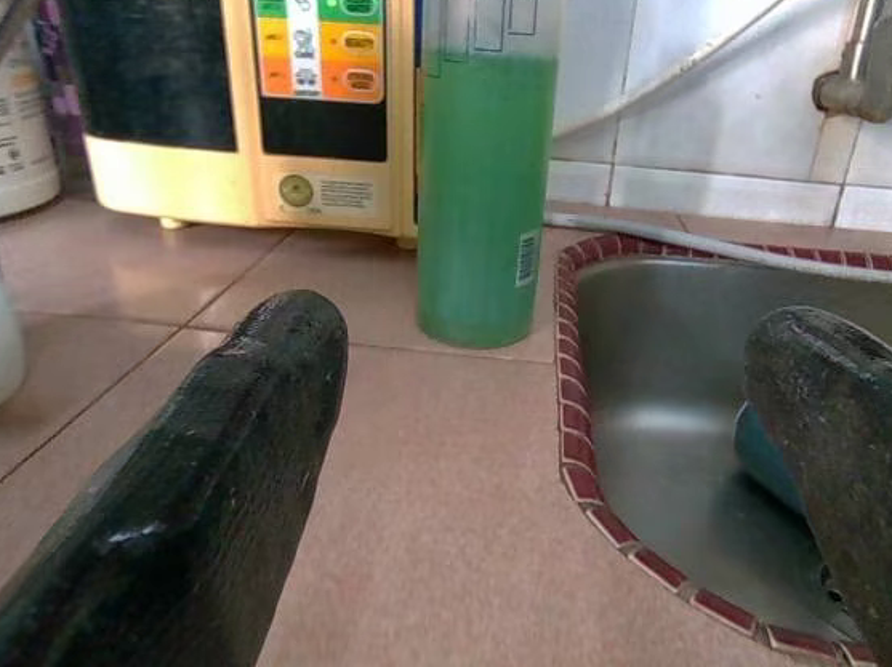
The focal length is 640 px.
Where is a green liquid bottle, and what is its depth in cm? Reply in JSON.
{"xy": [492, 2], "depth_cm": 25.0}
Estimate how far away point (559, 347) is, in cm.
31.6
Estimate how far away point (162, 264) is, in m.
0.370
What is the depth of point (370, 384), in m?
0.275
